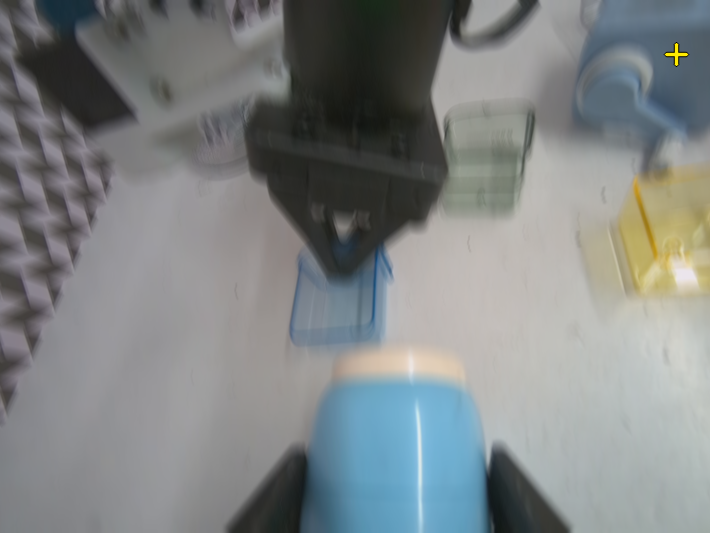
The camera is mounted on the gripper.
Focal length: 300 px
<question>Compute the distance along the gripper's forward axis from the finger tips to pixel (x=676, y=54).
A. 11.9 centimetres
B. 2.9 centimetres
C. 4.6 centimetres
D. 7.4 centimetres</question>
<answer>A.</answer>
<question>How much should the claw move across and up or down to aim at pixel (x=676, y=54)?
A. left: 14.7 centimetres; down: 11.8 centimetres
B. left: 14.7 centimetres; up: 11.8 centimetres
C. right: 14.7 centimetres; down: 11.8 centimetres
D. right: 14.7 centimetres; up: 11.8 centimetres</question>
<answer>D.</answer>
